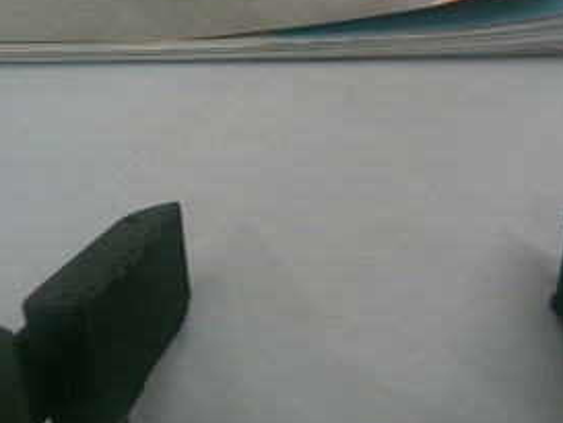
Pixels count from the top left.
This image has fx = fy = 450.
Measured from the camera, the closer of point (42,67) and point (407,159) is point (407,159).
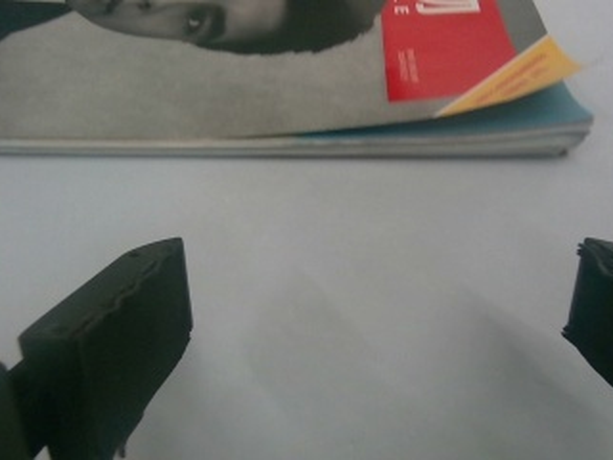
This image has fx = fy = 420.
Measured from the camera, the closer of point (278,305) and point (102,56) is point (278,305).
